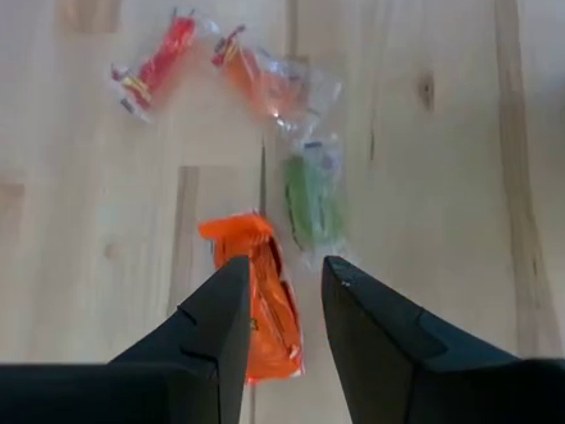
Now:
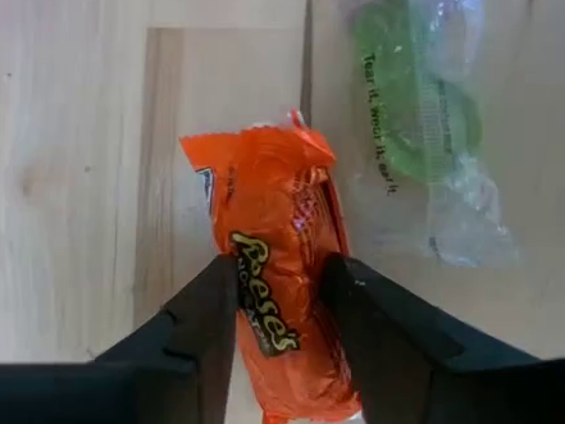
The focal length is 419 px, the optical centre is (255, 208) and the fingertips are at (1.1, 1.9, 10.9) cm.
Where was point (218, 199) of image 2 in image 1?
[217, 253]
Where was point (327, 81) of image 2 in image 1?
[269, 195]
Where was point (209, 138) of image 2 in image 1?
[213, 222]
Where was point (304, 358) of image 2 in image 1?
[264, 335]
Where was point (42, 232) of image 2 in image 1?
[115, 277]
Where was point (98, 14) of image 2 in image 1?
[155, 159]
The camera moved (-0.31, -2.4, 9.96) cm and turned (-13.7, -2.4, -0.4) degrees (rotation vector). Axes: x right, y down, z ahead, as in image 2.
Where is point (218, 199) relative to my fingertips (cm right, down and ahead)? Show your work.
Same point in image 1: (217, 253)
Lens distortion: small
Corrected for the turn = (217, 253) rotated by (13.7, 2.4, 0.4) degrees = (235, 152)
Parallax in y = 152 - 199 = -47 px
Pixels from centre = 152 - 208 = -56 px
Depth = (focal length * move down - pixels from centre * move ahead) / parallax = (419 * (-2.4) - (-56) * 9.96) / (-47) = (-1005.6 - (-557.76)) / (-47) = -447.84 / (-47) = 9.5 cm
Right of the camera = (x - centre x) * depth / focal length = (218 - 255) * 9.5 / 419 = -0.8 cm
Down from the camera = (y - centre y) * depth / focal length = (199 - 208) * 9.5 / 419 = -0.2 cm
From the fingertips = (right, down, depth) - fingertips = (-0.8, -0.2, 9.5) - (1.1, 1.9, 10.9) = (-1.9, -2.1, -1.4) cm
Would the fingertips close on that exact spot? no
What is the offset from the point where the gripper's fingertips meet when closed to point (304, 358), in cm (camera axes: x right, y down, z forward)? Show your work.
Same point in image 1: (264, 335)
Lens distortion: small
Corrected for the turn = (264, 335) rotated by (13.7, 2.4, 0.4) degrees = (280, 231)
Parallax in y = 231 - 358 = -127 px
Pixels from centre = 231 - 208 = 23 px
Depth = (focal length * move down - pixels from centre * move ahead) / parallax = (419 * (-2.4) - 23 * 9.96) / (-127) = (-1005.6 - 229.08) / (-127) = -1234.68 / (-127) = 9.7 cm
Right of the camera = (x - centre x) * depth / focal length = (304 - 255) * 9.7 / 419 = 1.1 cm
Down from the camera = (y - centre y) * depth / focal length = (358 - 208) * 9.7 / 419 = 3.5 cm
From the fingertips = (right, down, depth) - fingertips = (1.1, 3.5, 9.7) - (1.1, 1.9, 10.9) = (0.0, 1.6, -1.2) cm
Would the fingertips close on that exact spot? maybe
